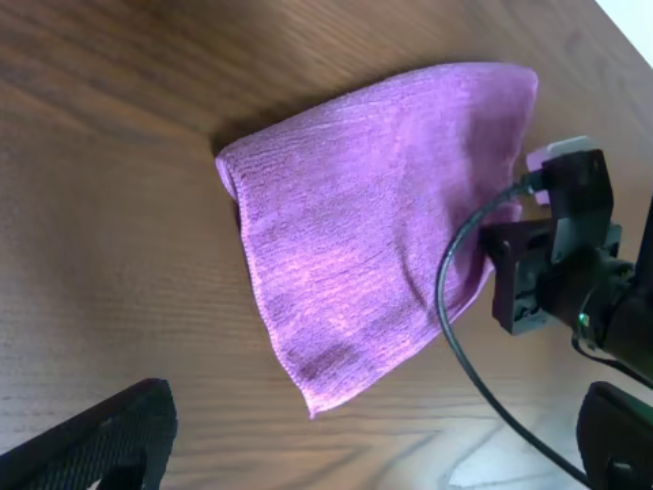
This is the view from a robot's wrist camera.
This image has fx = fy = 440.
nearer the camera? point x=393, y=232 or point x=113, y=422
Use a full sentence.

Of point x=393, y=232 and point x=113, y=422, the lower depth value goes to point x=113, y=422.

How much larger is the depth of point x=442, y=49 than that of point x=622, y=319 (inches)? Use a full sentence.

With point x=622, y=319 set to zero depth, point x=442, y=49 sits at 5.7 inches.

What's farther from the viewpoint: point x=495, y=85 or point x=231, y=51? Use a full sentence.

From the camera's viewpoint, the farther of point x=495, y=85 and point x=231, y=51 is point x=495, y=85.

I need to know: is point x=491, y=227 over 7.4 inches from the camera?

Yes.

